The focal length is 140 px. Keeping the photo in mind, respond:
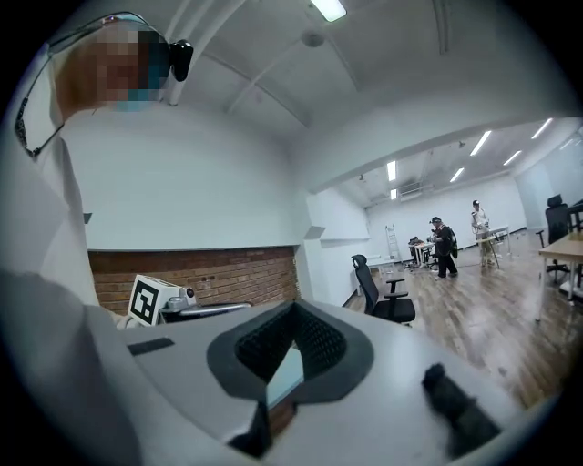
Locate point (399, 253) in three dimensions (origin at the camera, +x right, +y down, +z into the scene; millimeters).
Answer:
(4918, 976, 5425)

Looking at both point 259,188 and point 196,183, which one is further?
point 259,188

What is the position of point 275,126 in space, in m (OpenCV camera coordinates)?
(-0.267, -1.623, 1.787)

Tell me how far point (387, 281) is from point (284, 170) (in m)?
2.17

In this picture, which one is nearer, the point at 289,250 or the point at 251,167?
the point at 251,167

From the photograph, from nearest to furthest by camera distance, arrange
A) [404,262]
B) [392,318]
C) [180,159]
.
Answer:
[180,159] → [392,318] → [404,262]

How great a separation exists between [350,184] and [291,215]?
3.26 m

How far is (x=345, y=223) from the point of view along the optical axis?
3595 millimetres

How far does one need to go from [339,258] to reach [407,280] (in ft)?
7.81

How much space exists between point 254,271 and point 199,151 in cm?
128.6

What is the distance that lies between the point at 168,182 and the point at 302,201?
4.848 ft

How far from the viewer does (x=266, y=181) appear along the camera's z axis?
160.3cm

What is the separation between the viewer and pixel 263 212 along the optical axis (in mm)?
1464

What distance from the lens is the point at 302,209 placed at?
1.81 meters

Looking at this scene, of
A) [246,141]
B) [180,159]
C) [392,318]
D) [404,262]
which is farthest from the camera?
[404,262]

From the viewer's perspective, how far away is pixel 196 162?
98.2cm

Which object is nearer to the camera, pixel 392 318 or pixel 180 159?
pixel 180 159

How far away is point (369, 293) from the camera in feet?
4.57

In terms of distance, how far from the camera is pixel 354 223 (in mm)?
4363

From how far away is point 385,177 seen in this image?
3958mm

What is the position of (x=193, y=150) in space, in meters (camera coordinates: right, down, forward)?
(-0.891, -0.734, 0.970)

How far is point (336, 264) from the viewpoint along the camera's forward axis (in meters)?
2.90

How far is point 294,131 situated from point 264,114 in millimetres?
577
